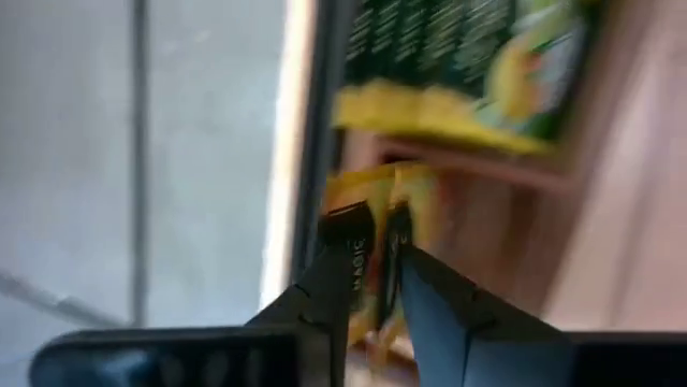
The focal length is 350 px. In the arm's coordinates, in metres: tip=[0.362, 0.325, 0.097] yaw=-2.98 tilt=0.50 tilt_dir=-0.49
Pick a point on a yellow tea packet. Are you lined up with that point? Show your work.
Yellow tea packet: at (375, 210)
Spot straight below the gripper: (378, 257)
Offset right in the picture ≈ 0.000 m
Offset up in the picture ≈ 0.015 m
Picture right, in the arm's axes = (cos(yaw), sin(yaw)) = (cos(-2.98), sin(-2.98)) = (-0.987, -0.161)
Picture up, in the arm's axes = (-sin(yaw), cos(yaw)) = (0.161, -0.987)
Move = offset right × picture right + offset up × picture up = 0.000 × (-0.987, -0.161) + 0.015 × (0.161, -0.987) = (0.002, -0.015) m
New position = tip + move = (0.362, 0.325) + (0.002, -0.015) = (0.364, 0.310) m
Distance to move = √(0.002² + (-0.015)²) = 0.015 m
Lined up (within 0.02 m)? 0.015 < 0.02, so yes
